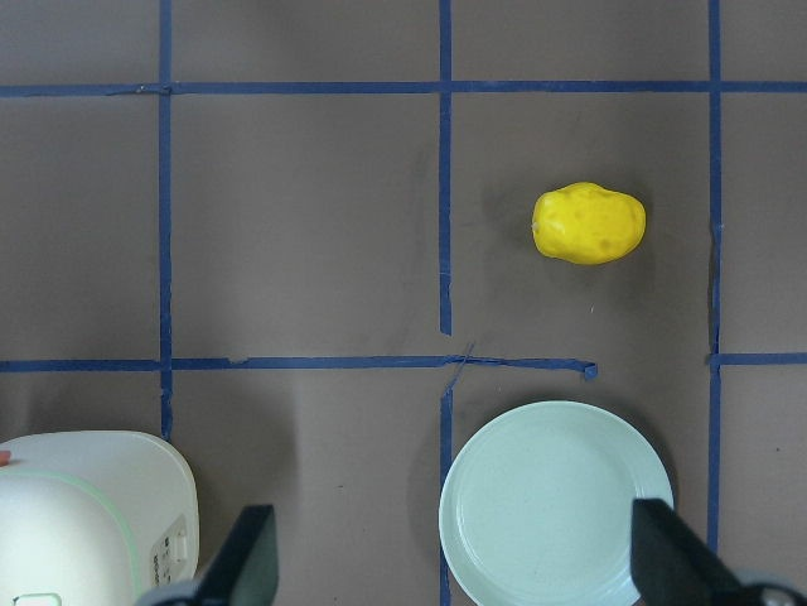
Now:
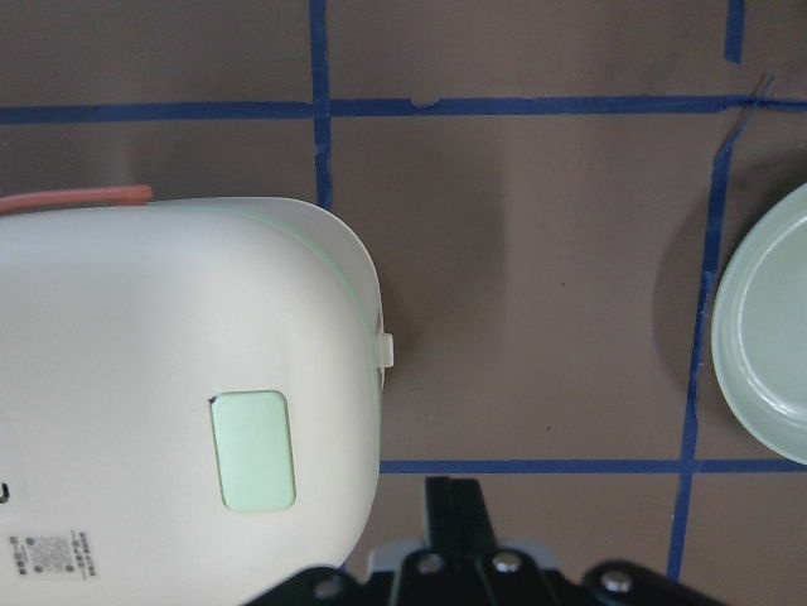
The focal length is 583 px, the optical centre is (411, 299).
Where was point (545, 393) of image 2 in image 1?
[332, 570]
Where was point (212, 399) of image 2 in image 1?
[15, 599]
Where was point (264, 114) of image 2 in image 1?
[125, 367]
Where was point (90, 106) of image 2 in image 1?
[4, 361]
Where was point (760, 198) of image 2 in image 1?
[476, 425]
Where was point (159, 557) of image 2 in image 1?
out of view
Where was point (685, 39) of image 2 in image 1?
[412, 320]
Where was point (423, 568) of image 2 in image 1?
on the gripper
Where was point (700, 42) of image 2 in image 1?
[422, 322]
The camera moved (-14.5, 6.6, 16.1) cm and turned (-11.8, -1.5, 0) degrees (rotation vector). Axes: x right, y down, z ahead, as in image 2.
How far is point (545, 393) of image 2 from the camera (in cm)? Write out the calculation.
In image 1: (332, 570)
Lens distortion: small
With the camera's turn undone = (332, 570) rotated by (11.8, 1.5, 0) degrees = (352, 434)
Disparity in x = 352 - 545 = -193 px
Pixels from centre = 352 - 411 = -59 px
Depth = (focal length · move right - pixels from centre · move ahead) / disparity = (583 · (-14.5) - (-59) · 16.1) / (-193) = (-8453.5 - (-949.9)) / (-193) = -7503.6 / (-193) = 38.9 cm
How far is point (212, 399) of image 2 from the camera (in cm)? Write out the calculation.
In image 1: (15, 599)
Lens distortion: small
With the camera's turn undone = (15, 599) rotated by (11.8, 1.5, 0) degrees = (66, 456)
Disparity in x = 66 - 212 = -146 px
Pixels from centre = 66 - 411 = -345 px
Depth = (focal length · move right - pixels from centre · move ahead) / disparity = (583 · (-14.5) - (-345) · 16.1) / (-146) = (-8453.5 - (-5554.5)) / (-146) = -2899 / (-146) = 19.9 cm
